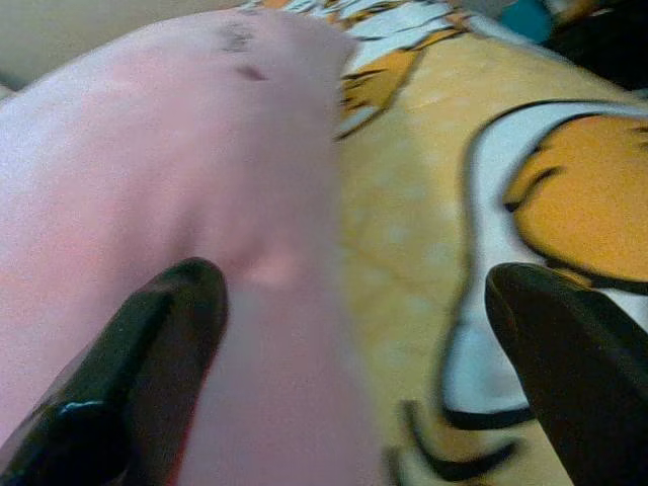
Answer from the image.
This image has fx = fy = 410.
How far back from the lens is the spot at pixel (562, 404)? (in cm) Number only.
7.6
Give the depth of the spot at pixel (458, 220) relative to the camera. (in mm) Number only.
205
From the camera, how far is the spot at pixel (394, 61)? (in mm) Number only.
369
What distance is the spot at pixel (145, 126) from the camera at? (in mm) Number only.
164
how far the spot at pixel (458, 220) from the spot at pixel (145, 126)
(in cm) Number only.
14.8
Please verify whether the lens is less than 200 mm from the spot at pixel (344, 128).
no
